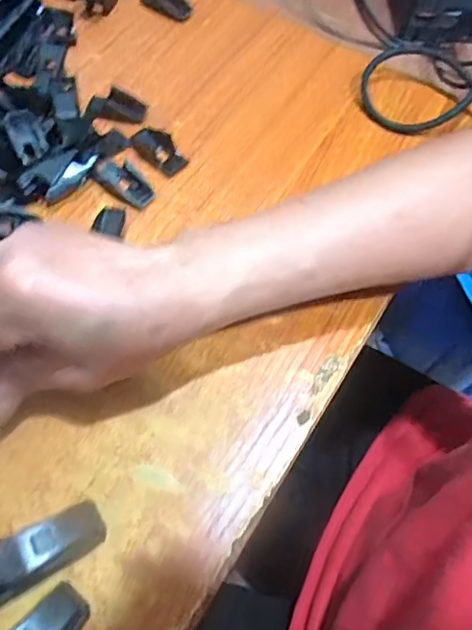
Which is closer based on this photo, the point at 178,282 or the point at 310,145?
the point at 178,282

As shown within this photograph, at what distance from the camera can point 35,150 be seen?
1.082 ft

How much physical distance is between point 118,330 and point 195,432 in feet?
0.25

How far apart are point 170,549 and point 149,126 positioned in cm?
26.3

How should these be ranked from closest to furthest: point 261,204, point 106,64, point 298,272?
point 298,272 < point 261,204 < point 106,64

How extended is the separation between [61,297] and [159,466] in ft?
0.33

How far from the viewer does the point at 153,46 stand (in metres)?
0.40

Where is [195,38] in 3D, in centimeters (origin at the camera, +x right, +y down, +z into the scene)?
(-3.0, -20.6, 40.2)

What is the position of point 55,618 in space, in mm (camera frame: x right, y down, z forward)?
(-75, 126, 222)

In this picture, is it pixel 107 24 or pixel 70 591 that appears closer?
pixel 70 591

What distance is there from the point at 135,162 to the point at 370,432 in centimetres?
30.4

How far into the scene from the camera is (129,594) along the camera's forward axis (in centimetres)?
24.3

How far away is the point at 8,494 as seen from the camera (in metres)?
0.26

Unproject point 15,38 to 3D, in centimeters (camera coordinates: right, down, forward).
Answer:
(-16.3, -20.4, 39.4)

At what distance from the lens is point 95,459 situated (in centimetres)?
26.8

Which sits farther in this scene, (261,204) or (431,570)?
(261,204)

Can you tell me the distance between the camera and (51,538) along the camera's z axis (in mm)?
235

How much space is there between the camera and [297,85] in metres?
0.39

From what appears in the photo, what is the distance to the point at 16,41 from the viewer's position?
395 mm

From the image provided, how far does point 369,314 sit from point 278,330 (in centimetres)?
5.4

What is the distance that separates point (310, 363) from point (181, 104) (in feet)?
0.67

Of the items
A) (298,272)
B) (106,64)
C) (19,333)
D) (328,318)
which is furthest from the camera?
(106,64)

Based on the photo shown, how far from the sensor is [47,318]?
0.22 m
